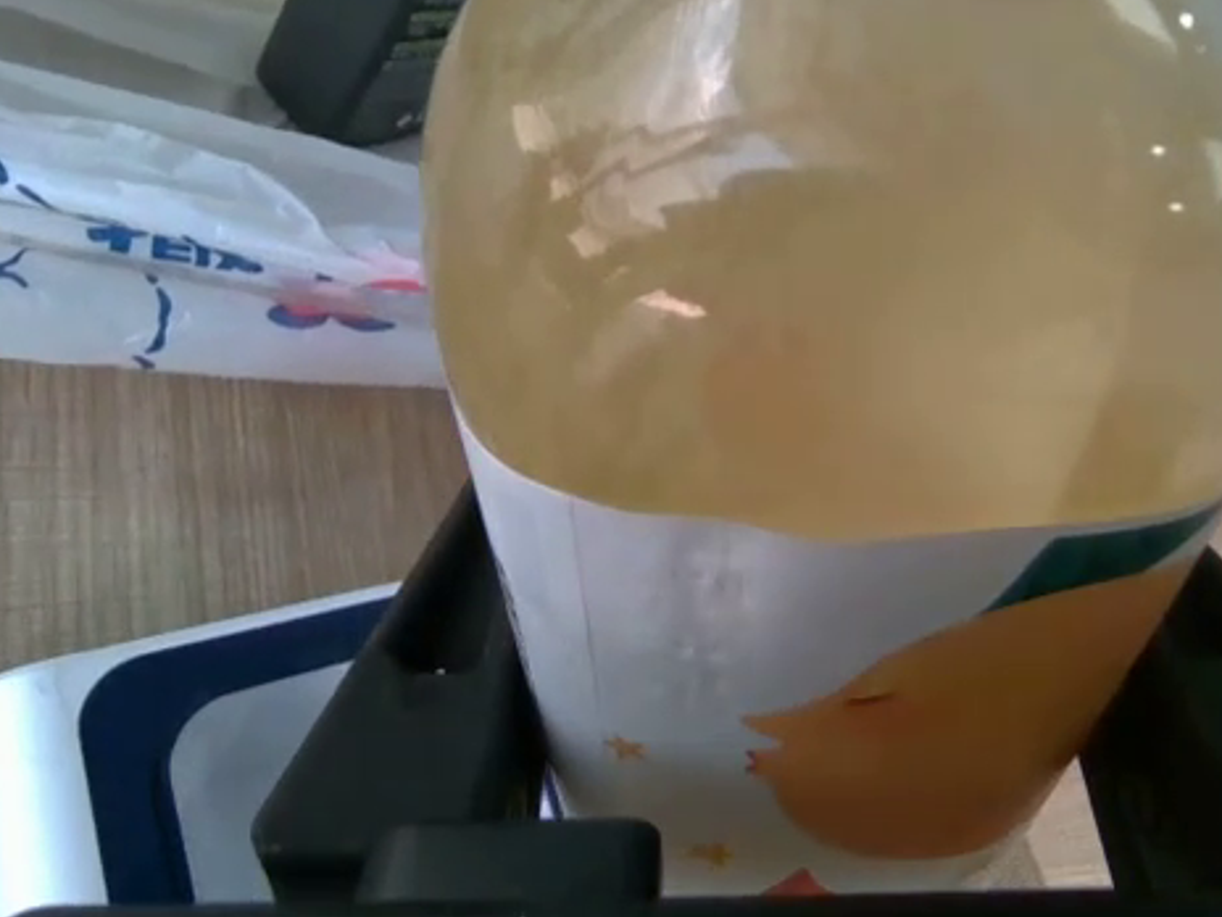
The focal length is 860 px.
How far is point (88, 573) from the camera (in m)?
0.204
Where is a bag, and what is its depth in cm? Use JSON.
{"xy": [125, 230], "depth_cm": 19.1}
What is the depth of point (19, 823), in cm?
16.3
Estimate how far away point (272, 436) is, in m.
0.243
